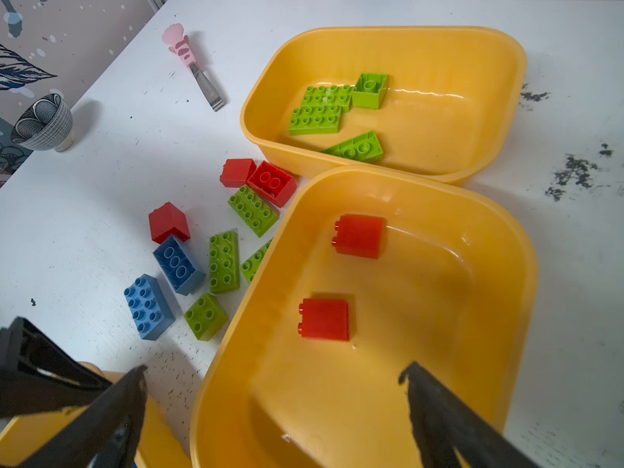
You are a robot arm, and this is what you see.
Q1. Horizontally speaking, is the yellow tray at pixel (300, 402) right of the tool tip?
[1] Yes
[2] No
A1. 1

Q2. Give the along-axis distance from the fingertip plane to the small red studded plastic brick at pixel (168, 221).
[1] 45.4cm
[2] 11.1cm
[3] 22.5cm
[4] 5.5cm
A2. 3

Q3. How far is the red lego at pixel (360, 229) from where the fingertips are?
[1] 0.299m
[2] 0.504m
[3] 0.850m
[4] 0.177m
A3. 4

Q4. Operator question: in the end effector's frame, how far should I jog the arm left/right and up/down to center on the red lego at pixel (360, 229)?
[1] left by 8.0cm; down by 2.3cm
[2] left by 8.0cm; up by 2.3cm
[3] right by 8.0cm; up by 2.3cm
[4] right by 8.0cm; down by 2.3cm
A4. 4

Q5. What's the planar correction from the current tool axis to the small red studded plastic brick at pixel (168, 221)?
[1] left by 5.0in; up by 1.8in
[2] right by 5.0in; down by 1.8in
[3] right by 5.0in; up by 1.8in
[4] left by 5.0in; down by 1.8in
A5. 4

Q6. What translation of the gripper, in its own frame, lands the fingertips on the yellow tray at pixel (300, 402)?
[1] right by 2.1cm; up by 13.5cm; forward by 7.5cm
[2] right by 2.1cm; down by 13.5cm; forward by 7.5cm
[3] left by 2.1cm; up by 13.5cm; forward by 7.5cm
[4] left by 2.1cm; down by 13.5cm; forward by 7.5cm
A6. 2

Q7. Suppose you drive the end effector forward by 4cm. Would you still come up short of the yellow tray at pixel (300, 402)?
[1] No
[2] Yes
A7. 2

